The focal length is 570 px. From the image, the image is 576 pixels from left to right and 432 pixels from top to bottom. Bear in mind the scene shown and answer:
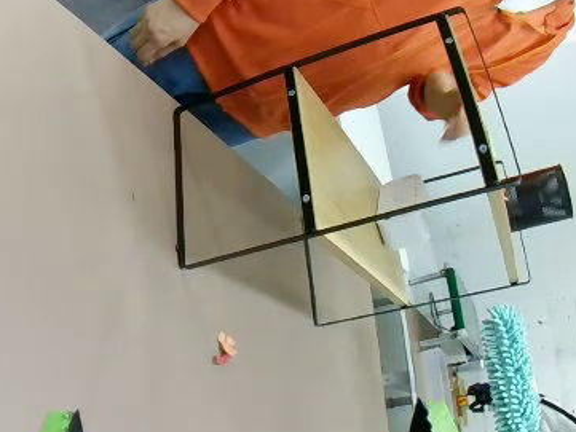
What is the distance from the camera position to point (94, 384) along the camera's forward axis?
43.3 centimetres

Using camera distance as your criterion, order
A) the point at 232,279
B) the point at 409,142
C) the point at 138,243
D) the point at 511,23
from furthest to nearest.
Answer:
the point at 409,142 > the point at 511,23 > the point at 232,279 > the point at 138,243

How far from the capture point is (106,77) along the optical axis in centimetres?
57.1

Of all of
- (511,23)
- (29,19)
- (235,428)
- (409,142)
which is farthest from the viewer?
(409,142)

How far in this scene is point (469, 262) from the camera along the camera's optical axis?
12.279ft

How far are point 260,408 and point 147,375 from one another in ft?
0.757

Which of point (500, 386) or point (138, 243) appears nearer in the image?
point (138, 243)

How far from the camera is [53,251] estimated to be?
0.435 metres

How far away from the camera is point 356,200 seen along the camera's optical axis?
0.699 metres

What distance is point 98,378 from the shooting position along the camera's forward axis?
44.0cm

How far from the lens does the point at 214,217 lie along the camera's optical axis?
0.712 metres

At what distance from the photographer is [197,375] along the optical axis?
579 millimetres

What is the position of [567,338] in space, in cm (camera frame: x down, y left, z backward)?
(73.3, -178.9, -331.4)

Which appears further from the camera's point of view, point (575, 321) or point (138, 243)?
point (575, 321)

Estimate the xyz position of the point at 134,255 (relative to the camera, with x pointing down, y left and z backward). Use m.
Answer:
(0.037, 0.146, -0.536)

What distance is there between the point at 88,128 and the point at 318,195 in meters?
0.235

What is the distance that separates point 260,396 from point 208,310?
14.7 cm

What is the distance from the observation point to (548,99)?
9.473 ft

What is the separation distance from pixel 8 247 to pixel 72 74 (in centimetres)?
20.7

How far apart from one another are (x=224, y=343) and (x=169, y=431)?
0.154 m

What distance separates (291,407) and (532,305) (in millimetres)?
3176

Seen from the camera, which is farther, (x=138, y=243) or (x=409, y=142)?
(x=409, y=142)

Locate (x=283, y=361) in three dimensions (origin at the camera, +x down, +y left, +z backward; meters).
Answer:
(0.203, 0.005, -0.788)
